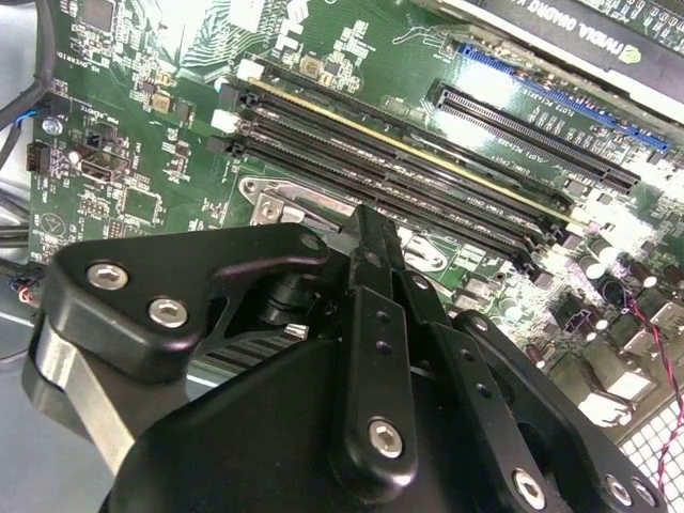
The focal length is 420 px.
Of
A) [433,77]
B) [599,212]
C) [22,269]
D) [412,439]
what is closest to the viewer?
[412,439]

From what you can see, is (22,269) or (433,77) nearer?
(433,77)

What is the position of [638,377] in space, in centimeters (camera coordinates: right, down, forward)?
(14.1, 5.8, 19.7)

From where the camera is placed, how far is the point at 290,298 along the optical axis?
0.349ft

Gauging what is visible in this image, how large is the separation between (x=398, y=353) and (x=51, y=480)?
0.585 ft

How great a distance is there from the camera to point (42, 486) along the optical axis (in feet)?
0.566

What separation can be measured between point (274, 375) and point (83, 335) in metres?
0.031

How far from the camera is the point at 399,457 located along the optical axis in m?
0.061

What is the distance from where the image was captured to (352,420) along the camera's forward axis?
6.4cm

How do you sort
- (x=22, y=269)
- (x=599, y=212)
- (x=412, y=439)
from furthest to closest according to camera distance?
(x=22, y=269)
(x=599, y=212)
(x=412, y=439)

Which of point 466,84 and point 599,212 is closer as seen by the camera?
point 466,84

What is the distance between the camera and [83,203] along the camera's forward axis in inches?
7.91

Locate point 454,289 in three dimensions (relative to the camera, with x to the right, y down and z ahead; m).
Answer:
(0.058, 0.018, 0.213)

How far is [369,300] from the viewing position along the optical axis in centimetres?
9.6

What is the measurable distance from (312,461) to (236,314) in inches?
1.93

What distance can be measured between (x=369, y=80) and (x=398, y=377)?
0.422 ft

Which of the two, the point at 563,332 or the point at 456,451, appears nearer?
the point at 456,451

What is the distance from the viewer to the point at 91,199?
0.655ft

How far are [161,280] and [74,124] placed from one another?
149mm

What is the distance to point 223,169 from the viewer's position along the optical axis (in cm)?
18.9

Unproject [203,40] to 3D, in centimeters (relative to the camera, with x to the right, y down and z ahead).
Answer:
(-5.3, -8.4, 16.3)

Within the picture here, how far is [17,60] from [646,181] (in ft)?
0.910

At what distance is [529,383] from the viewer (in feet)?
0.333
